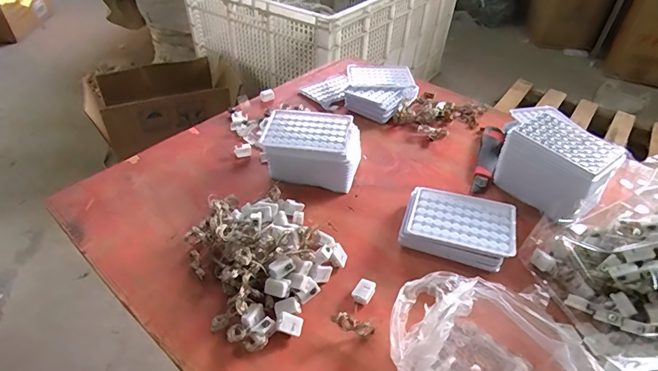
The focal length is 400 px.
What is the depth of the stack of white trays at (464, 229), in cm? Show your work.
Edges: (402, 219), (516, 242)
Real size: about 15.5 cm
Size in the image = sqrt((516 - 402)^2 + (242 - 219)^2) = 116 px
Depth = focal length * real size / size in the image = 400 * 15.5 / 116 = 53.4 cm
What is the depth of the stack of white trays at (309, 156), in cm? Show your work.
Edges: (259, 143), (360, 143)
Real size: about 15.9 cm
Size in the image = 360 - 259 = 101 px
Depth = focal length * real size / size in the image = 400 * 15.9 / 101 = 63.0 cm
